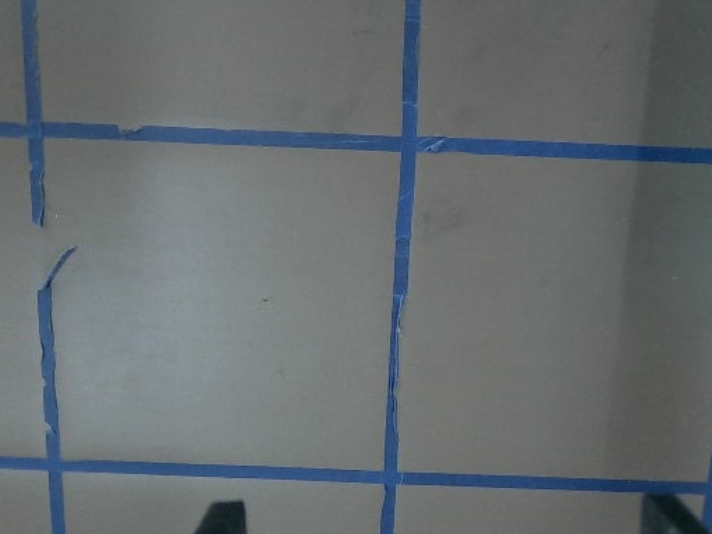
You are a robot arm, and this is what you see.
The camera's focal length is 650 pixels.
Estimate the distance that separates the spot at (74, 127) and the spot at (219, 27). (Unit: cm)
11.6cm.
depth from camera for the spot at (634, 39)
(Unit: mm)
406mm.
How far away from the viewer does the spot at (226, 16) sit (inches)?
16.4in.
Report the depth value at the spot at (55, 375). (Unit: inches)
18.6in.
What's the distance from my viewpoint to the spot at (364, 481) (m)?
0.475m.
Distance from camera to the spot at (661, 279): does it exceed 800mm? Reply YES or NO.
NO.
